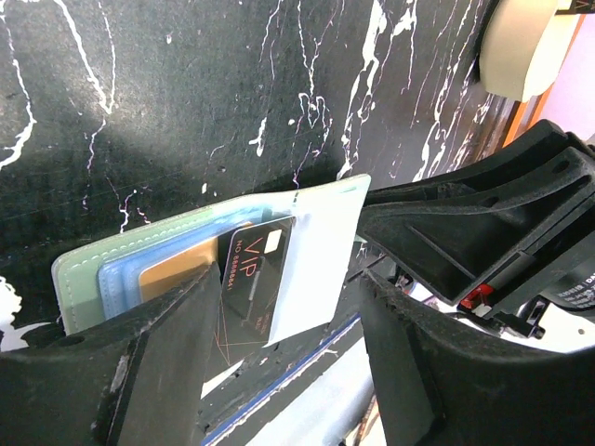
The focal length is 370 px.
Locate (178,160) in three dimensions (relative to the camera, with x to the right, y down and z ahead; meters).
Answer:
(-0.038, -0.022, 0.123)

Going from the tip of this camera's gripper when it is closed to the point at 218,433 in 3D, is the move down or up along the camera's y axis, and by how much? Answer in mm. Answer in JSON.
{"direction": "down", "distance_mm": 125}

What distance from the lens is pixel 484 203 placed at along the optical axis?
0.183 meters

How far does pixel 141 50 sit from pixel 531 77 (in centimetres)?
32.7

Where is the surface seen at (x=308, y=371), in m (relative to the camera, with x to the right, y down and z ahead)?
(0.016, 0.134, 0.335)

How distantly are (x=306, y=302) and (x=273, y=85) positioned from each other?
127mm

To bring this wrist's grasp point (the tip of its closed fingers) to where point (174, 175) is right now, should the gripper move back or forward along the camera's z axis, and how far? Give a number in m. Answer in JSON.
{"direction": "back", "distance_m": 0.025}

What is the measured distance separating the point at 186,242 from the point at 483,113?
41.0 cm

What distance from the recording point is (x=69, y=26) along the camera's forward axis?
0.083m

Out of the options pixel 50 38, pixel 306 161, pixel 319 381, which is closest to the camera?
pixel 50 38

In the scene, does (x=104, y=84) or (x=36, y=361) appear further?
(x=104, y=84)

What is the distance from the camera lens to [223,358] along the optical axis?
18.0cm

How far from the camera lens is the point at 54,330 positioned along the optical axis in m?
0.115

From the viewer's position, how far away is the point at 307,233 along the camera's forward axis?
18.5 centimetres

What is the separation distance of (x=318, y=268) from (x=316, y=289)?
1.7 centimetres

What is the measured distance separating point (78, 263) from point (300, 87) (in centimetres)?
10.8

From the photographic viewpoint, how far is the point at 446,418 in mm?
65

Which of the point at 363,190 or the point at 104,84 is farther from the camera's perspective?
the point at 363,190

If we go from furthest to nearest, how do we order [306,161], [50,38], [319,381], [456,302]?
[319,381] → [456,302] → [306,161] → [50,38]

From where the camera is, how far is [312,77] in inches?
6.18

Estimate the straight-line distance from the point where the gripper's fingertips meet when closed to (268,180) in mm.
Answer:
43

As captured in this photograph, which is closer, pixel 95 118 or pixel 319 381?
pixel 95 118

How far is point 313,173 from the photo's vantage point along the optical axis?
192mm

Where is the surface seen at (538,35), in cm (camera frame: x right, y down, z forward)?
(18.2, -13.9, 26.4)

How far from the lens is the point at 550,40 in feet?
1.171

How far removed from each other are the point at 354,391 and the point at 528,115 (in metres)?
0.523

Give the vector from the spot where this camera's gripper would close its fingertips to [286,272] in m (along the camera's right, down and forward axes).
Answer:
(0.000, 0.005, 0.038)
